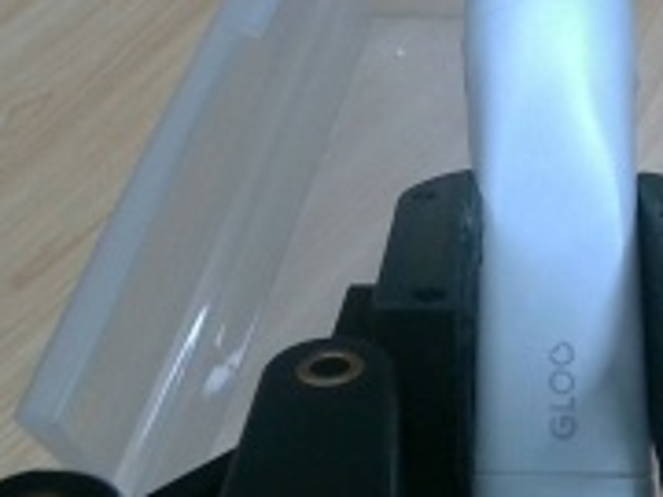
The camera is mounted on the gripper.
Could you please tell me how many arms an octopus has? Eight arms
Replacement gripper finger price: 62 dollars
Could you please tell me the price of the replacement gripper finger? 62 dollars
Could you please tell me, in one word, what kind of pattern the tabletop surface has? Woodgrain
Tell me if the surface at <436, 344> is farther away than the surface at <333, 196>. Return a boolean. False
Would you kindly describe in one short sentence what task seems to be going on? The gripper seems to be picking up an item from a clear container or placing it there.
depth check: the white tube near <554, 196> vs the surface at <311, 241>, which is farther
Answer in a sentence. Ranking the white tube near <554, 196> and the surface at <311, 241> by depth, the farther comes out as the surface at <311, 241>.
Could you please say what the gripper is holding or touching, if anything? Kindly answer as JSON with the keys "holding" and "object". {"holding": true, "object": "pale, smooth, elongated item with lettering on it"}
